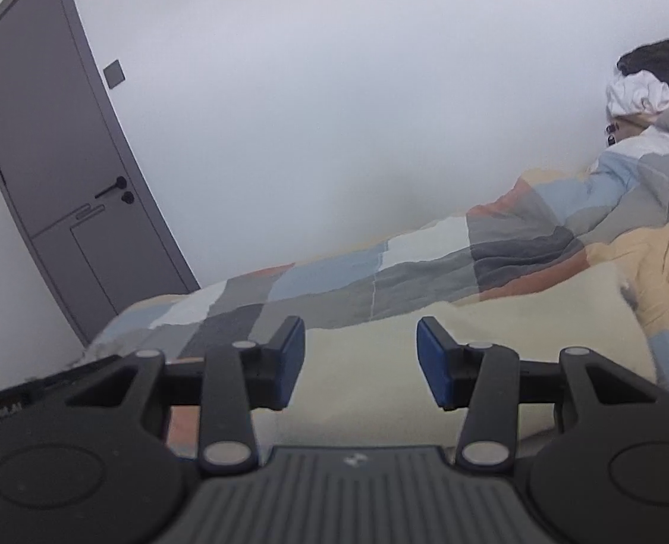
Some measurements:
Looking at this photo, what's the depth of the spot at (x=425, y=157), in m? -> That's 1.319 m.
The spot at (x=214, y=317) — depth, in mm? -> 991 mm or so.
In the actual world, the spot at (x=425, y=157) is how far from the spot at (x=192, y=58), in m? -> Straight line: 0.841 m.
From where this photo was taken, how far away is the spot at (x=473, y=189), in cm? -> About 133.0 cm.
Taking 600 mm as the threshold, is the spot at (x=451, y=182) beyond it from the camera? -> Yep.
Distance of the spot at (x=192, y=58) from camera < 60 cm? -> Nope.
